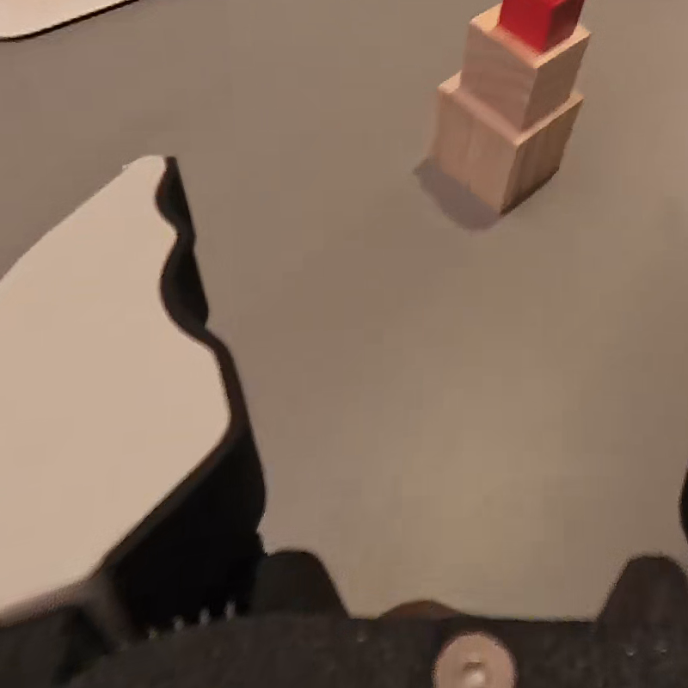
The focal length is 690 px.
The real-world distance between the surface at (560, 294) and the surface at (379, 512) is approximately 12.4cm.
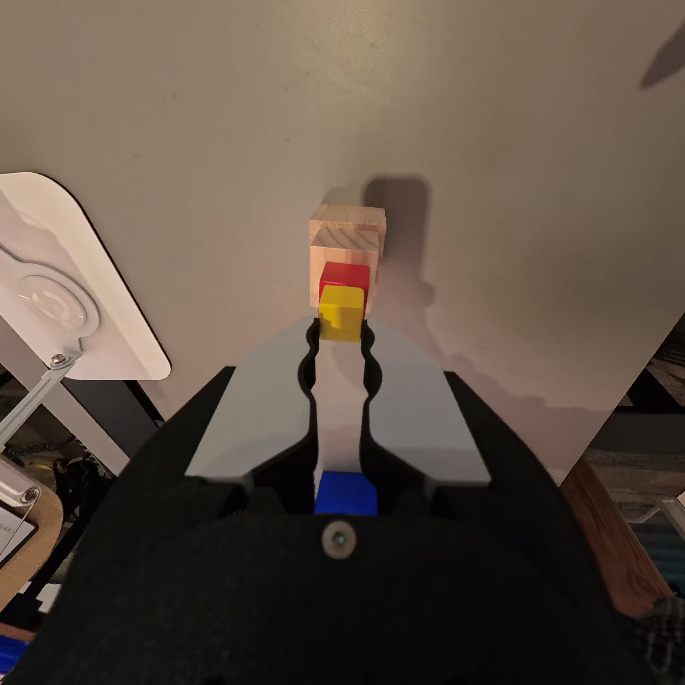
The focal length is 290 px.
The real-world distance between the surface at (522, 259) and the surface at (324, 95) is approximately 19.4cm.
